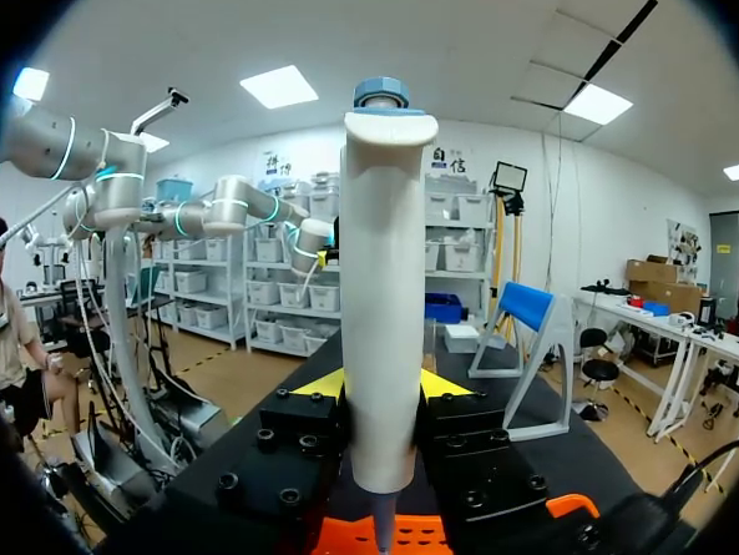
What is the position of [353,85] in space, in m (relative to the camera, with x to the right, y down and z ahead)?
(-0.177, -1.772, 1.963)

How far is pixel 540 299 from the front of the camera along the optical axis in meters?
0.394

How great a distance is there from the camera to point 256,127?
8.969 feet

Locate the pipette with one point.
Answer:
(381, 297)

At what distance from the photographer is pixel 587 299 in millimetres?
1848

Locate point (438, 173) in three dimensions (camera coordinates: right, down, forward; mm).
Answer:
(711, -1089, 2552)

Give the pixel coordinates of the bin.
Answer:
(436, 548)

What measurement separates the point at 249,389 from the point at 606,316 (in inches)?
147.93

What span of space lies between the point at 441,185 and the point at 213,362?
293.7cm

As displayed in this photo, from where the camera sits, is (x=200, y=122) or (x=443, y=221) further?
(x=200, y=122)

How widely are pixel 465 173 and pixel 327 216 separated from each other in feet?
4.934

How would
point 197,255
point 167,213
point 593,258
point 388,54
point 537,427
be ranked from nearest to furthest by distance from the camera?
point 537,427
point 167,213
point 388,54
point 593,258
point 197,255

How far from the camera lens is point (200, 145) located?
2.953 m

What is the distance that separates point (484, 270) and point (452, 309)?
2.240ft

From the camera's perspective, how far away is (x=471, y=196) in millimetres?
2003

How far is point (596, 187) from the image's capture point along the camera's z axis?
2159 millimetres

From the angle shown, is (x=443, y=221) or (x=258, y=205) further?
(x=443, y=221)

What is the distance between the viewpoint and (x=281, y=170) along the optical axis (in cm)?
289.6

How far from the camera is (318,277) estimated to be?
2.868 metres
